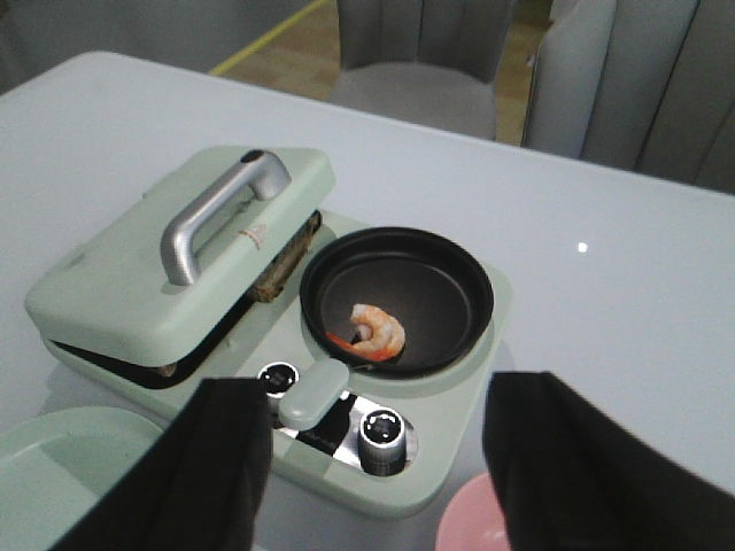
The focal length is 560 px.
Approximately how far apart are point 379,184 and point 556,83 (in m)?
0.554

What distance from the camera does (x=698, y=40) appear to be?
3.394ft

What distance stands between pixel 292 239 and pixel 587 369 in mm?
297

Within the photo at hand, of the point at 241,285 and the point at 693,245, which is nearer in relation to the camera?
the point at 241,285

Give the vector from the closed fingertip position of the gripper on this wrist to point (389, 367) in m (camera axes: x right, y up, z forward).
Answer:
(0.016, -0.047, 0.307)

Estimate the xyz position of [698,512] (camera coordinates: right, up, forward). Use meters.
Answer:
(0.041, -0.031, 0.070)

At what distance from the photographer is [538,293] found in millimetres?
591

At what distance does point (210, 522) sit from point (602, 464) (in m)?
0.056

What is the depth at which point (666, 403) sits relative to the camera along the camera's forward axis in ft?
1.624

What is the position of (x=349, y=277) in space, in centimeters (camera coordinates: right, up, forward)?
(-1.4, -1.4, 52.1)

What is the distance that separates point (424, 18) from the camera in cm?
160.4

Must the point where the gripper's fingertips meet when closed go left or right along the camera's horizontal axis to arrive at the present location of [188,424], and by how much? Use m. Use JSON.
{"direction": "left", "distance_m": 0.032}

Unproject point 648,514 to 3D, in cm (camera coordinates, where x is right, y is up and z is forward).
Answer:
(3.5, -3.1, 7.0)

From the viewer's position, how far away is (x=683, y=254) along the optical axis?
2.104 feet

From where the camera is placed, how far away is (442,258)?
525 mm

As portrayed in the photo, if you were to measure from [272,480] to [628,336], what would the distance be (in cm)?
35.8

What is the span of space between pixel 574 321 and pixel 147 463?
536mm

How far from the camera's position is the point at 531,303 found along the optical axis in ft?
1.902

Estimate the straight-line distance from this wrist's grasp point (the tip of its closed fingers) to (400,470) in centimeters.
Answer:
28.6

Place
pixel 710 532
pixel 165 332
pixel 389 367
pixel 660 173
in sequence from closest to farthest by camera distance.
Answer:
1. pixel 710 532
2. pixel 165 332
3. pixel 389 367
4. pixel 660 173

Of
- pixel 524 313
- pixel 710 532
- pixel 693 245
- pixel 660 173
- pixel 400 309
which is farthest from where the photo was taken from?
pixel 660 173

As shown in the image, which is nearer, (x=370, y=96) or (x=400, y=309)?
(x=400, y=309)

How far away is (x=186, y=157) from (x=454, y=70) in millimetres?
1091

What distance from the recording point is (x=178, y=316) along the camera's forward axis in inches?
15.23

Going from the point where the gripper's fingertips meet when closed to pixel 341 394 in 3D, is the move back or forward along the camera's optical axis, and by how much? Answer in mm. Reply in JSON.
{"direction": "forward", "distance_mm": 276}

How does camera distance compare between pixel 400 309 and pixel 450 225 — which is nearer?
pixel 400 309

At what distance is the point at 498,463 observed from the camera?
0.355 feet
